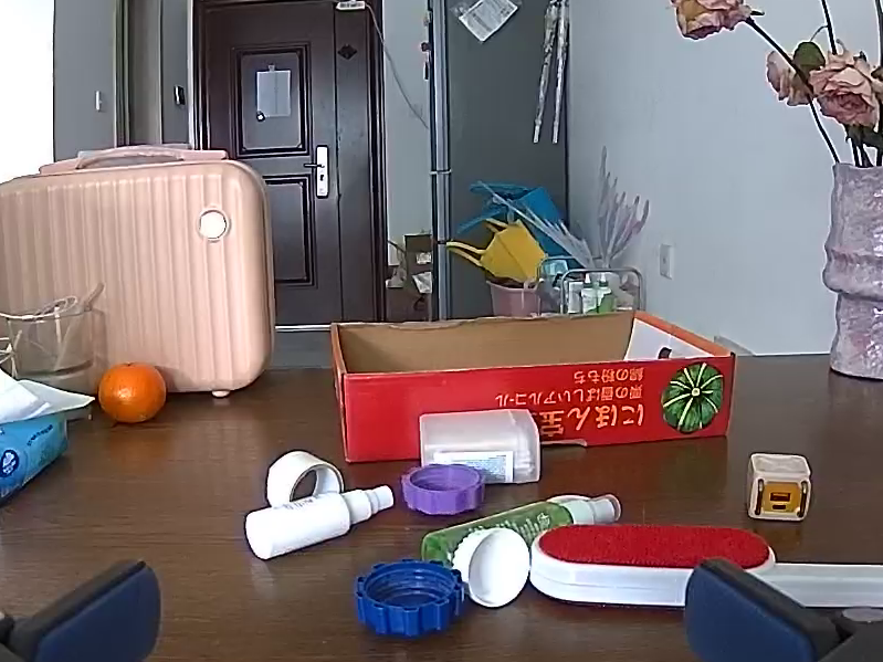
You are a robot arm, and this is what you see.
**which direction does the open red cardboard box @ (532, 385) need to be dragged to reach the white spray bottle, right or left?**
Left.

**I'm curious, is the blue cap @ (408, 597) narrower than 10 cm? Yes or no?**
Yes.

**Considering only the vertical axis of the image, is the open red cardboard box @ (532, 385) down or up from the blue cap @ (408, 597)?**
Up.

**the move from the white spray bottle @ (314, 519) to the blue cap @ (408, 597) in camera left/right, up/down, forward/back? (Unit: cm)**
Right 5.7 cm, then down 2.5 cm, then back 7.5 cm.

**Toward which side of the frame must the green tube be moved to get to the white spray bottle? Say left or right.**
Left.

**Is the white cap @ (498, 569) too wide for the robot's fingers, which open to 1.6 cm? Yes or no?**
Yes.

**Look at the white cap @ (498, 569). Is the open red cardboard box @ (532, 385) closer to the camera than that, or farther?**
Farther.

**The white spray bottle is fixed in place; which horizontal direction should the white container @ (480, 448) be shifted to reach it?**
Left.

